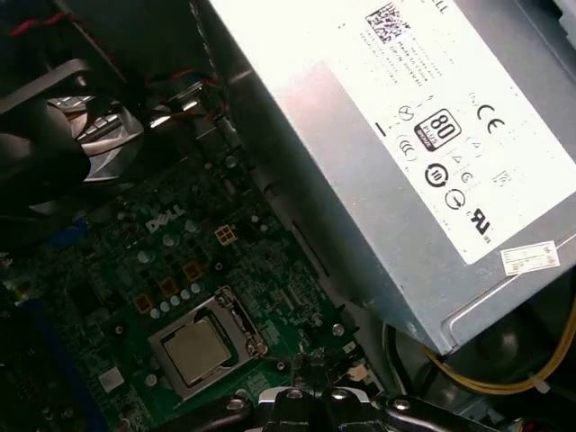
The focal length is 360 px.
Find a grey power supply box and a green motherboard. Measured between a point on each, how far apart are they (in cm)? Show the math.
Grey power supply box: at (410, 123), depth ≈ 10.1 cm
Green motherboard: at (183, 299), depth ≈ 23.2 cm
Gap in the image plane ≈ 13.0 cm
Depth gap = 23.2 - 10.1 = 13.1 cm
Distance = √(gap in the image plane² + depth gap²) = √(13.0² + 13.1²) = 18.5 cm
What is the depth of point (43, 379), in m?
0.201
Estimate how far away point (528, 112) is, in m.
0.102
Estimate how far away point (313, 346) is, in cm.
23.3
